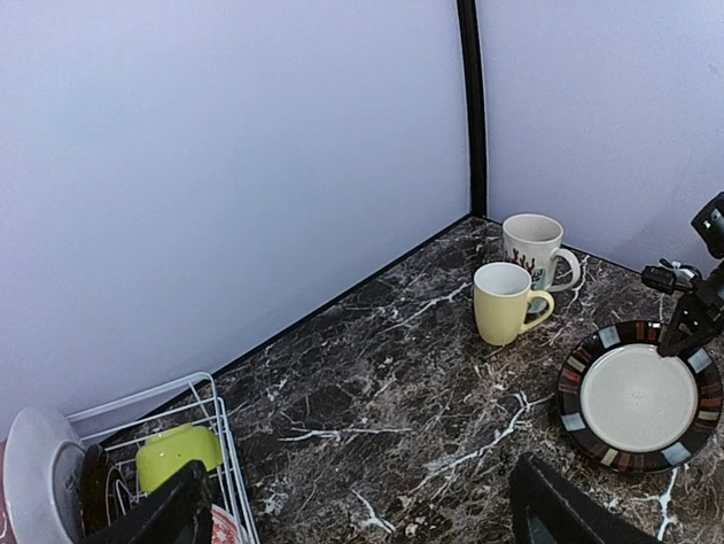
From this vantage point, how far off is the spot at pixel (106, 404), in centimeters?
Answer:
48.6 cm
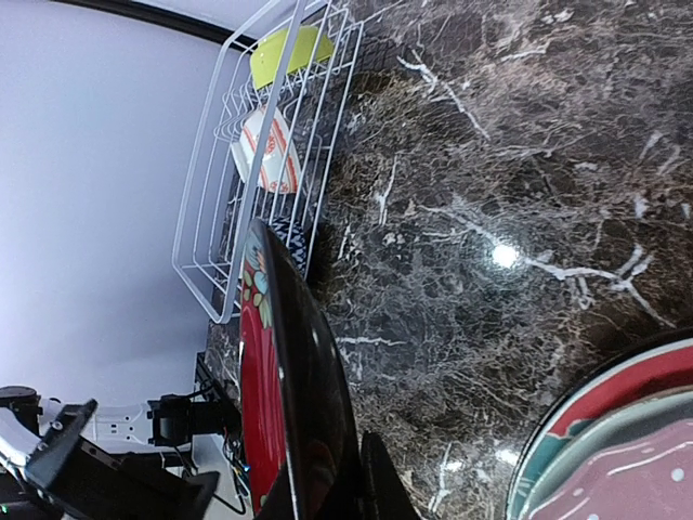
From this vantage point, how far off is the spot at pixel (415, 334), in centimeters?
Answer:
31.1 cm
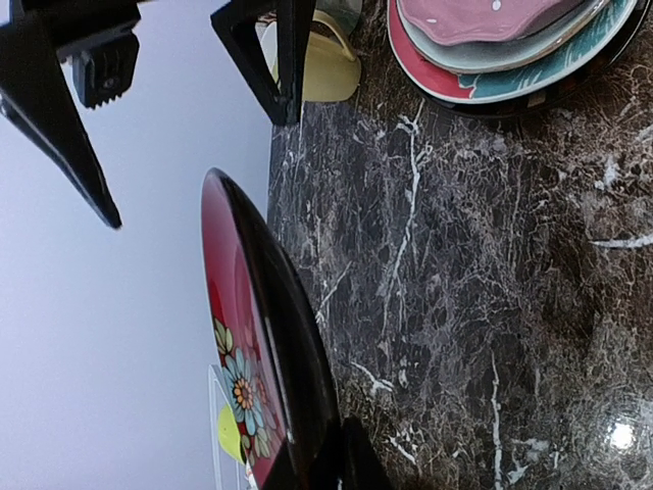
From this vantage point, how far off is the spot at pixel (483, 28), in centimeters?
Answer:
15.2 cm
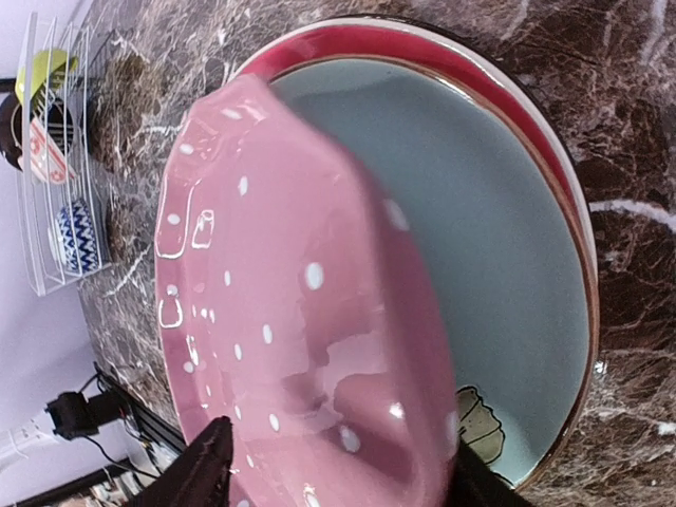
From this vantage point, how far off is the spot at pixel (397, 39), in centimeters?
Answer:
10.4 cm
